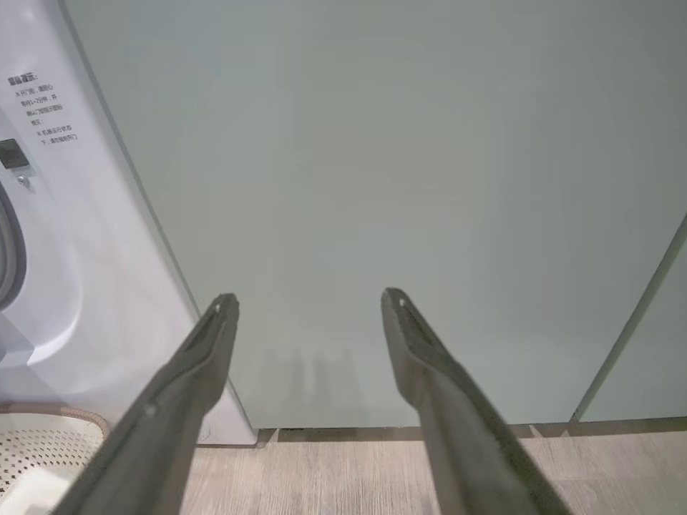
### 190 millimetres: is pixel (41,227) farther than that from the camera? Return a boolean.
true

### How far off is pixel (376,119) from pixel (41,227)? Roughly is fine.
307 millimetres

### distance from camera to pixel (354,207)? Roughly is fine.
265 millimetres

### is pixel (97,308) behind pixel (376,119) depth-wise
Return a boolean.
true

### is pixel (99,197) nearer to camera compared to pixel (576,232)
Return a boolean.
true

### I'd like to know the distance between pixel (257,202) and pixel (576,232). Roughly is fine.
256 millimetres

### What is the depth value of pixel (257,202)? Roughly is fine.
258 millimetres

